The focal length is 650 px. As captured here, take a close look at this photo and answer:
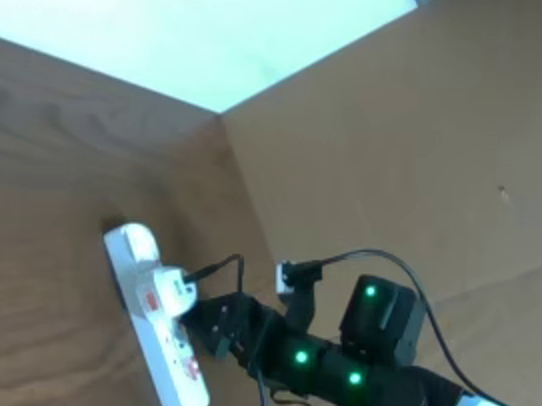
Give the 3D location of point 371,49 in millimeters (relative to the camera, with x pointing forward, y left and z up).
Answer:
(995, -147, 229)

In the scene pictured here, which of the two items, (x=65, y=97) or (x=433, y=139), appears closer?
(x=65, y=97)

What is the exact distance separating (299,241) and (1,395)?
620 mm

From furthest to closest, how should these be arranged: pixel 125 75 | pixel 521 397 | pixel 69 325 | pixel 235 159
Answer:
1. pixel 235 159
2. pixel 521 397
3. pixel 125 75
4. pixel 69 325

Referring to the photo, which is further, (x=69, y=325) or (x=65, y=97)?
(x=65, y=97)

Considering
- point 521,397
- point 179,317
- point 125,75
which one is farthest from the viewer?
point 521,397

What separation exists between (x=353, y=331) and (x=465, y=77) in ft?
1.590

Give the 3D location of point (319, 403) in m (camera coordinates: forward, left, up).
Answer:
(0.971, -0.071, -0.302)

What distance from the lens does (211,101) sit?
3.383 ft

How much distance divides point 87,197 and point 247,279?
1.099 ft

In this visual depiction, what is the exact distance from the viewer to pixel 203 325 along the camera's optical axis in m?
0.631

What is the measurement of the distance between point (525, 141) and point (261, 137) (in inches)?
15.50

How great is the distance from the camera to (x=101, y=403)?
1.815 feet

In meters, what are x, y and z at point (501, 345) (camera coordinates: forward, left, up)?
(0.905, -0.315, -0.197)

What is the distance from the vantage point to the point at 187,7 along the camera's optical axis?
0.720m

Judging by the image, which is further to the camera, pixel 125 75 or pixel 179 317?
pixel 125 75

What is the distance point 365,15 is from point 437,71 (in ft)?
0.431

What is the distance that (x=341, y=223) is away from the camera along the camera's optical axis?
1.000 meters

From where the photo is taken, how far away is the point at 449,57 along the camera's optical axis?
0.948m

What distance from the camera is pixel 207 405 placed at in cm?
65.8

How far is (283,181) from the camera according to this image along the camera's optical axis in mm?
1042

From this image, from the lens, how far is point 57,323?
0.543 metres

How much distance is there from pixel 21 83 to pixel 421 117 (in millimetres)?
566
